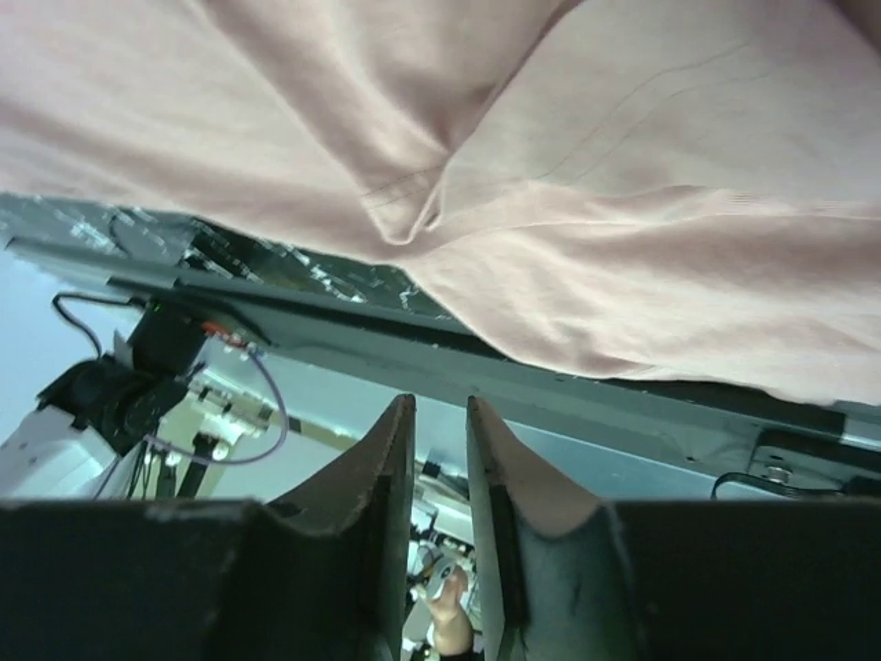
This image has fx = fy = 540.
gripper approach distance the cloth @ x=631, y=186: 3 centimeters.
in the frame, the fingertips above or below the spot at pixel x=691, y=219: Below.
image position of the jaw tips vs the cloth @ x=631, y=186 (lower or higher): Lower.
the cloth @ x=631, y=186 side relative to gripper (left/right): Right.
